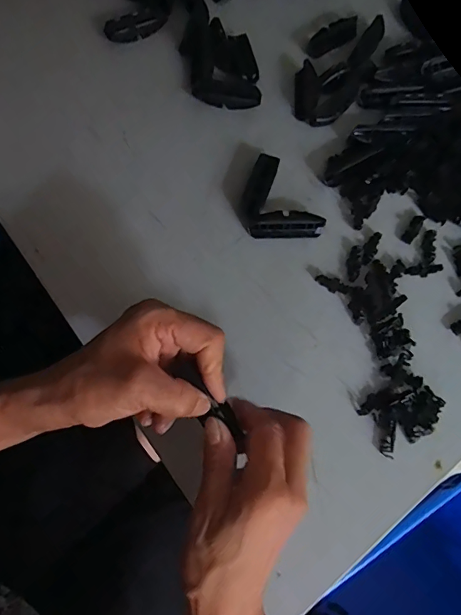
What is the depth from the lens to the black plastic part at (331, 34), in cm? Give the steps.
Opposite edges: (305, 50), (357, 24)
Physical size across the line of sight ≈ 6.6 cm
Size in the image = √((357 − 305)² + (50 − 24)²) = 58 px
Focal length ≈ 440 px
Depth = focal length × physical size ÷ size in the image = 440 × 6.6 ÷ 58 = 50.1 cm
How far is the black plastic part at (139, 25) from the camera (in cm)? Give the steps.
Opposite edges: (105, 36), (167, 15)
Physical size across the line of sight ≈ 7.2 cm
Size in the image = √((167 − 105)² + (36 − 15)²) = 65 px
Depth = focal length × physical size ÷ size in the image = 440 × 7.2 ÷ 65 = 48.7 cm
